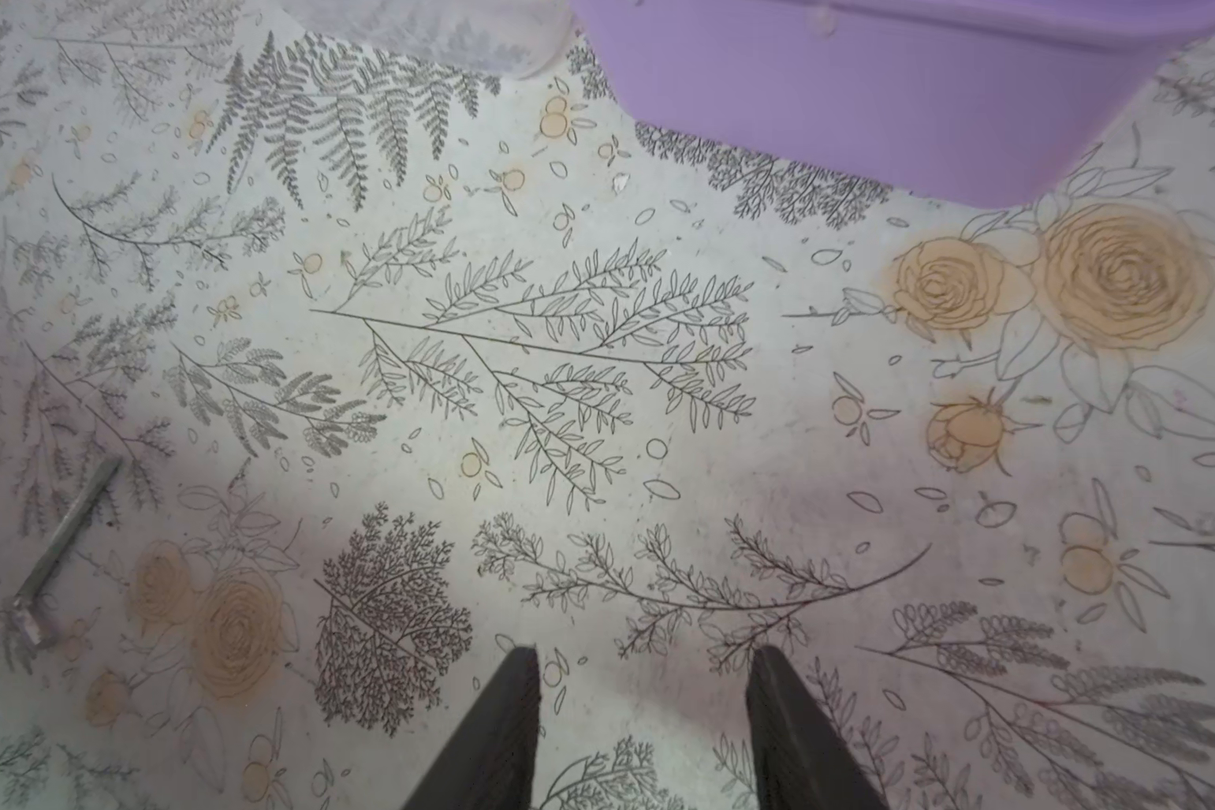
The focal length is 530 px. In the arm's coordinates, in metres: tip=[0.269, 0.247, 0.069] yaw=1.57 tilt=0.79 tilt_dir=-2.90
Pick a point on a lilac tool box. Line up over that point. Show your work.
Lilac tool box: pixel (938, 62)
Spot straight below the gripper: (688, 634)
Gap right in the picture ≈ 0.064 m
Gap up in the picture ≈ 0.106 m
Picture right, in the arm's axes = (cos(yaw), sin(yaw)) = (cos(1.57), sin(1.57)) = (0.001, 1.000)
Picture up, in the arm's axes = (-sin(yaw), cos(yaw)) = (-1.000, 0.001)
Move = gap right × picture right + gap up × picture up = 0.064 × (0.001, 1.000) + 0.106 × (-1.000, 0.001) = (-0.106, 0.064) m
New position = tip + move = (0.269, 0.247) + (-0.106, 0.064) = (0.163, 0.311) m
Distance to move = √((-0.106)² + 0.064²) = 0.124 m
Already lined up (within 0.02 m)? 0.124 ≥ 0.02, so no
